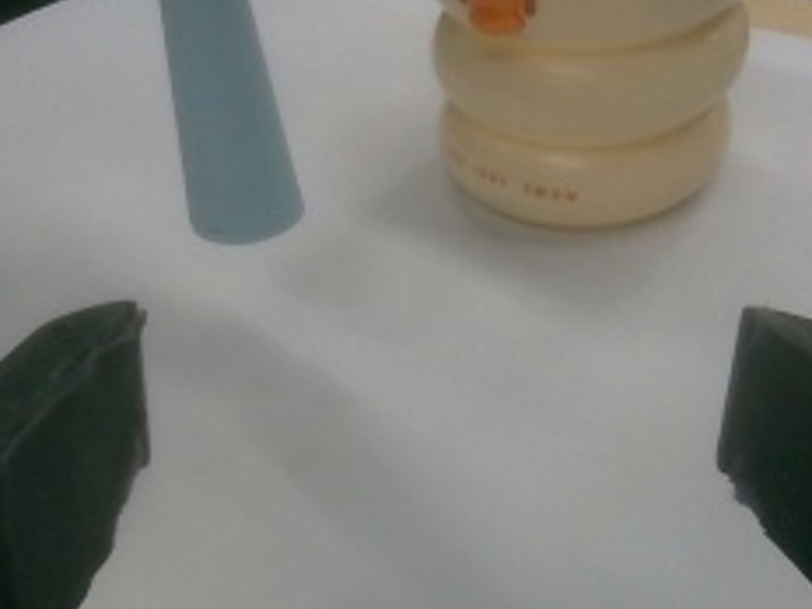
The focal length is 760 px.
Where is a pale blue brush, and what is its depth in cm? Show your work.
Location: (232, 141)
Opposite edges: (168, 61), (258, 48)
Span in the image = √((258 - 168)² + (61 - 48)²) = 91 px
Actual span ≈ 2.1 cm
Depth = focal length · actual span / span in the image = 760 · 2.1 / 91 = 17.5 cm
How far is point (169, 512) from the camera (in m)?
0.20
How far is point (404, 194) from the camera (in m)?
0.30
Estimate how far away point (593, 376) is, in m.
0.22
